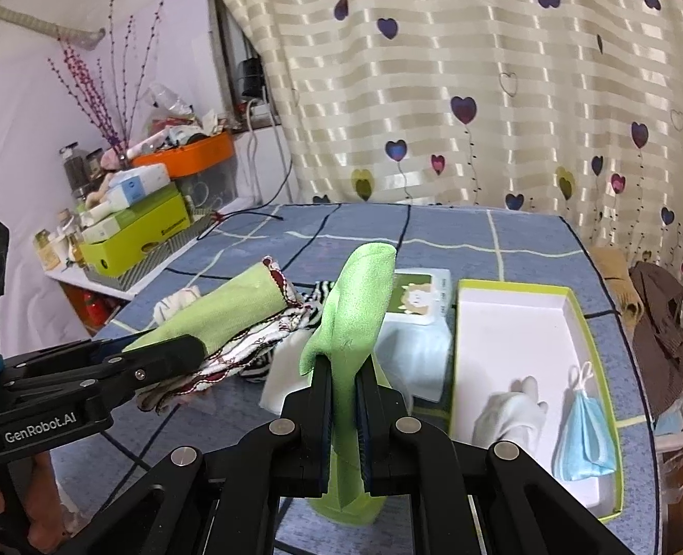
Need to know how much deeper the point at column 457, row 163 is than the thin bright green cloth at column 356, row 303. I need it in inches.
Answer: 21.6 inches
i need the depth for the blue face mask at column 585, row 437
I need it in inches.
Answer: 6.9 inches
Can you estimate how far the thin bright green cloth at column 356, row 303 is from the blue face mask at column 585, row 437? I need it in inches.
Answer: 9.2 inches
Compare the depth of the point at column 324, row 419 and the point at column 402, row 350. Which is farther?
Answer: the point at column 402, row 350
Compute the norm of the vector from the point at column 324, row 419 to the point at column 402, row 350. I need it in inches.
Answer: 7.6 inches
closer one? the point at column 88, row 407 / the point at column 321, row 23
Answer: the point at column 88, row 407
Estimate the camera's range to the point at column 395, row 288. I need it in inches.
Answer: 12.4 inches
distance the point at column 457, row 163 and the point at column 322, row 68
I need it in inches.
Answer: 14.8 inches
